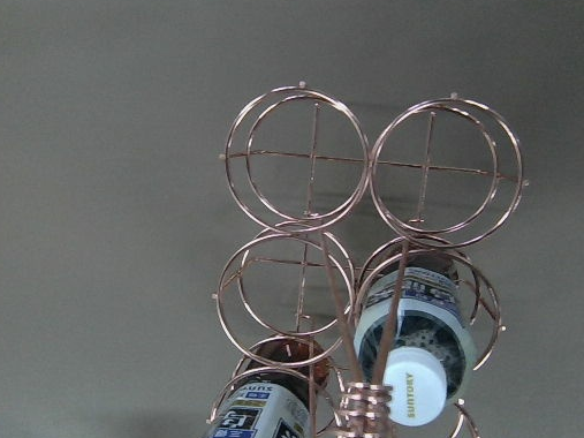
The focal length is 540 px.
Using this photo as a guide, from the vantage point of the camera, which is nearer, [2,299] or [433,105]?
[433,105]

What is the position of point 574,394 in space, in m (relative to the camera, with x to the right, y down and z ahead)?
(0.261, 0.162, 0.484)

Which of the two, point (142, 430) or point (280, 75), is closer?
point (280, 75)

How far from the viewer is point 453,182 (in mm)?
483

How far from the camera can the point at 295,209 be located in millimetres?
505

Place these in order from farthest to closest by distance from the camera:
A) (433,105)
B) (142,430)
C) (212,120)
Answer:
(142,430) > (212,120) > (433,105)

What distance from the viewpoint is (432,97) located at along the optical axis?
480 millimetres

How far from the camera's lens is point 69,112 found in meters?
0.52

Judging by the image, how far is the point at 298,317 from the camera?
508 millimetres

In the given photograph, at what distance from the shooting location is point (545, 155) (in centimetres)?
47.1

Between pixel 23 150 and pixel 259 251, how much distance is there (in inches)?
9.98

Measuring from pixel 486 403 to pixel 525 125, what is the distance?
25.9 cm

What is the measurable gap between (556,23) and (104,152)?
0.42 meters

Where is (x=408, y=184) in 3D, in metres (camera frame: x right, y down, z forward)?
(0.106, -0.031, 0.489)

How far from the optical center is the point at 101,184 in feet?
1.73

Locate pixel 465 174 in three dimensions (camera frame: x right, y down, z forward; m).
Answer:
(0.156, -0.040, 0.482)

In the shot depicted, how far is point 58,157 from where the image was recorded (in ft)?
1.74

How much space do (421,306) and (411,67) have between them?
252 mm

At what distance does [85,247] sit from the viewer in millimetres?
534

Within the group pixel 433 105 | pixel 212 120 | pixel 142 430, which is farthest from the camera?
pixel 142 430

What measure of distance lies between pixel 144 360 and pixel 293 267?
0.18 m

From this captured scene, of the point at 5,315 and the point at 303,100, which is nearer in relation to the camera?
the point at 303,100

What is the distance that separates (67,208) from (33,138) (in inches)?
2.91
